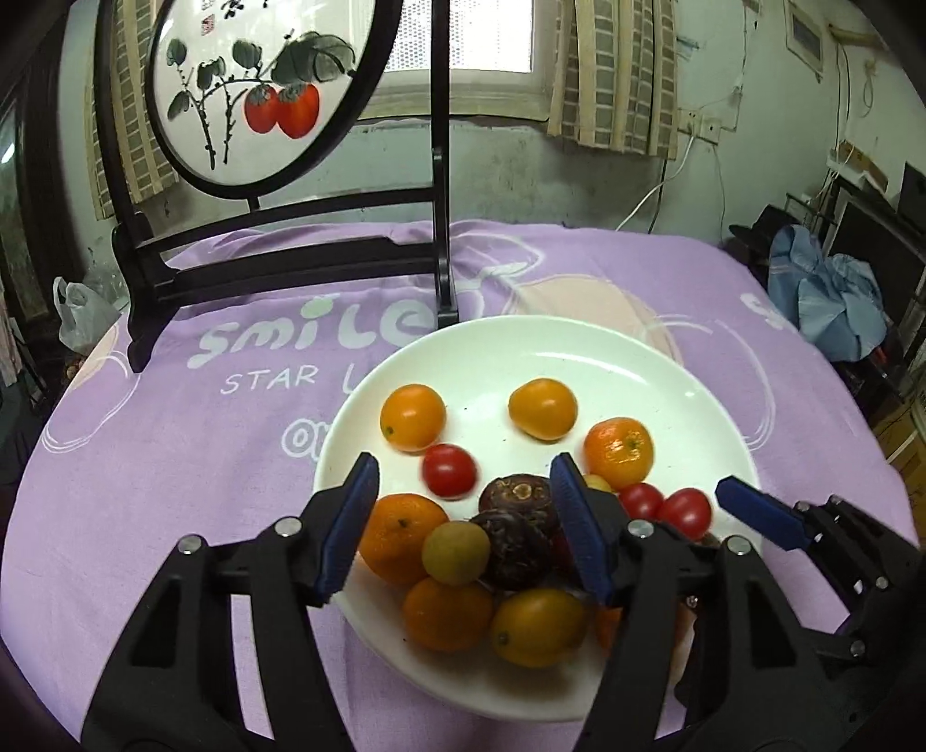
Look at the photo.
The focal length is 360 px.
**Ranking the objects by how close they appear to the image's bottom edge, closest first, does the yellow fruit located at (538,627) rank above the orange tomato located at (412,416)?**
yes

**If an ultrasonic sensor beside the lens pinged both, which echo would return last: the yellow fruit located at (538,627) or the orange tomato located at (412,416)?**
the orange tomato

